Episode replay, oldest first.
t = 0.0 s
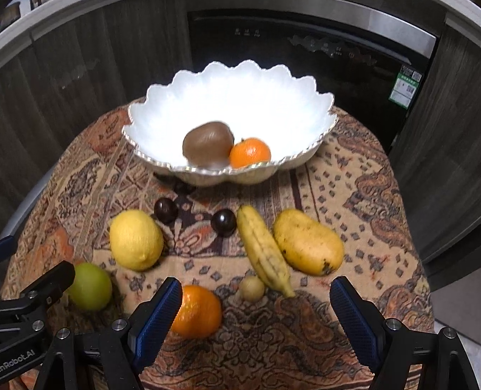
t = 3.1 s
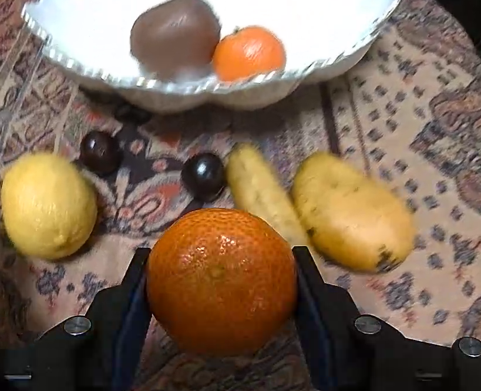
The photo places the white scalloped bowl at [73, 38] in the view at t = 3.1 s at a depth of 23.1 cm.
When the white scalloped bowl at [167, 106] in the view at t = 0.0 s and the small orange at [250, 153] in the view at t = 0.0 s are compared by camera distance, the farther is the white scalloped bowl.
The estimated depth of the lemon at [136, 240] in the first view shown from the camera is 17.5 cm.
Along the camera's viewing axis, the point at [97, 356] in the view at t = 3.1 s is 6.9 cm out.
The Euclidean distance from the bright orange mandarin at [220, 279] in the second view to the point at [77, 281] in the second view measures 13.3 cm.
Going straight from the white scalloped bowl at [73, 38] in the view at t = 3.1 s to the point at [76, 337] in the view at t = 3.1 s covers 23.5 cm.
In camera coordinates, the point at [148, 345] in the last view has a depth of 17.6 cm.
